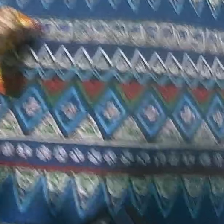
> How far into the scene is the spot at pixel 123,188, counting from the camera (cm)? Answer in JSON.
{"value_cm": 20.7}
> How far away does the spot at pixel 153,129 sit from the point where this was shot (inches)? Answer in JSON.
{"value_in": 9.1}
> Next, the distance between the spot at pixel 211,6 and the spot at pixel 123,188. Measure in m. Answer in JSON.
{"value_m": 0.224}
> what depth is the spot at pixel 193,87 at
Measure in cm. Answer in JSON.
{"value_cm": 25.2}
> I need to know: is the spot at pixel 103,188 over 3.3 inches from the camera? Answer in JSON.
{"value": true}
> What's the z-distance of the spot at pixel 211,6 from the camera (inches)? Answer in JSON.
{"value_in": 10.9}
